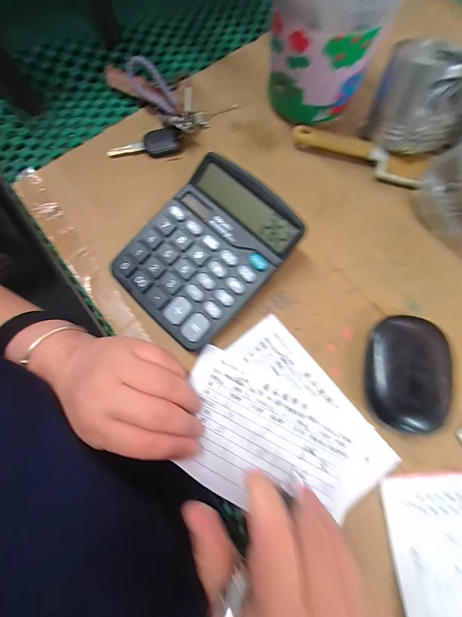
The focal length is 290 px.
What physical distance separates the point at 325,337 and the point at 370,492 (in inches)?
4.75

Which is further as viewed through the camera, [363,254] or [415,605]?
[363,254]

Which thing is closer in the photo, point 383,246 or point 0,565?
point 0,565

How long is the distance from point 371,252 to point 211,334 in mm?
172

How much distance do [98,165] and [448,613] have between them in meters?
0.467

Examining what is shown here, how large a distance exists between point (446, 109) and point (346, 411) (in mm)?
280

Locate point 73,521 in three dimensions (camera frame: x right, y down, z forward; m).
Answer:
(-0.110, 0.149, 0.199)

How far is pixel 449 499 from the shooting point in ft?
0.693

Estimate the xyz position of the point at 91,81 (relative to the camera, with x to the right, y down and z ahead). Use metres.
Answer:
(-0.164, -0.267, 0.336)

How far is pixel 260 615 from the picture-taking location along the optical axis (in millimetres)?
135

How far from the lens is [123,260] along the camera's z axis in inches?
10.08

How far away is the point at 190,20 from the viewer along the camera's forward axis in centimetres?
36.0

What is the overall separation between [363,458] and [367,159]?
0.926ft

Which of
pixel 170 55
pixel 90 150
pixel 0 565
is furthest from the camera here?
pixel 170 55

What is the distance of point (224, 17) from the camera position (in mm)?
377

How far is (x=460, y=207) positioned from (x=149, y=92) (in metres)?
0.321

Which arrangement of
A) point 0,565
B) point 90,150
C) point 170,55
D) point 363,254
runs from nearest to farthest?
1. point 0,565
2. point 363,254
3. point 90,150
4. point 170,55

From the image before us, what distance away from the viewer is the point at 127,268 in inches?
10.04

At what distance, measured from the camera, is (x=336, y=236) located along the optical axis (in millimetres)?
277

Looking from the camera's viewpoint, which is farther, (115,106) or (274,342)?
(115,106)

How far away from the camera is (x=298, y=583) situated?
0.459 feet

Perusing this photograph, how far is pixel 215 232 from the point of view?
0.253 metres

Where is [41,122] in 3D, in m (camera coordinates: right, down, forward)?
(-0.217, -0.212, 0.327)
